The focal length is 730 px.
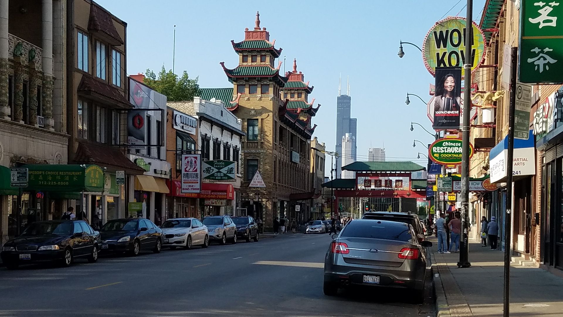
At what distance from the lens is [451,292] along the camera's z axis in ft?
47.6

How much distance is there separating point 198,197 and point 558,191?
38.2 meters

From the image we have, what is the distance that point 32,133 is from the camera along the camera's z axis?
101 ft

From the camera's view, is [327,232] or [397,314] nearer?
[397,314]

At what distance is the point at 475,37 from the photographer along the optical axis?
2686 centimetres

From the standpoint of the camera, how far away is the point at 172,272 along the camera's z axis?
61.6 feet

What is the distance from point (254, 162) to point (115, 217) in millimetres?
36580

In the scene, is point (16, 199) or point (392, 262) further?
point (16, 199)

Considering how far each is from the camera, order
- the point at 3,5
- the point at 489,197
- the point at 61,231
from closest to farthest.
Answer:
the point at 61,231, the point at 3,5, the point at 489,197

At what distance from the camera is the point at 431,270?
850 inches

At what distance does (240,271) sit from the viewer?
19031 mm

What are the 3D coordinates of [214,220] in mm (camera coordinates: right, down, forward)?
(-3606, 3339, 39188)

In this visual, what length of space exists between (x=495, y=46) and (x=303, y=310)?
26853 mm

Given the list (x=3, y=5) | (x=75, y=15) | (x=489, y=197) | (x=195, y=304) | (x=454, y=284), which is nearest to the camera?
(x=195, y=304)

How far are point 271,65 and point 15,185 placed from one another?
52495 mm

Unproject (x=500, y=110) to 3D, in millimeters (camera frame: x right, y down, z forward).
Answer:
(9868, -2148, 32969)

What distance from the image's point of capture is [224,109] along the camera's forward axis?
60688 millimetres

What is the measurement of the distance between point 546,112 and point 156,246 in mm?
17037

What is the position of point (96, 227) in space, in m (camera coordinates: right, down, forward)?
(-8.49, 3.17, 33.62)

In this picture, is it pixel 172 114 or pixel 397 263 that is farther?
pixel 172 114

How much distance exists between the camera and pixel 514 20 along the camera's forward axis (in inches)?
1050

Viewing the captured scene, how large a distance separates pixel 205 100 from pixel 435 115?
3325 cm

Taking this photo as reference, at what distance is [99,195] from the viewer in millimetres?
37938
